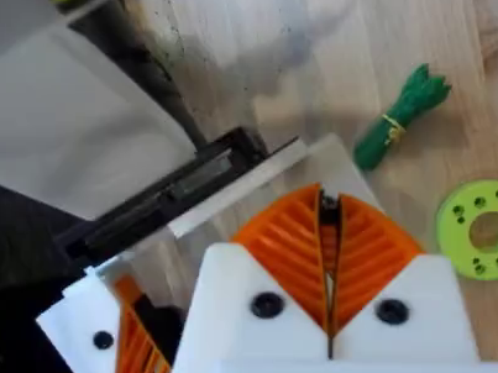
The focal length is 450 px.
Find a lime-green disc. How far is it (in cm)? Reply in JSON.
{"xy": [481, 198], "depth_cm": 39.1}
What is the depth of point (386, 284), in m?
0.159
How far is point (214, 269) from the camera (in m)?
0.156
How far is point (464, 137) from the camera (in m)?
0.399
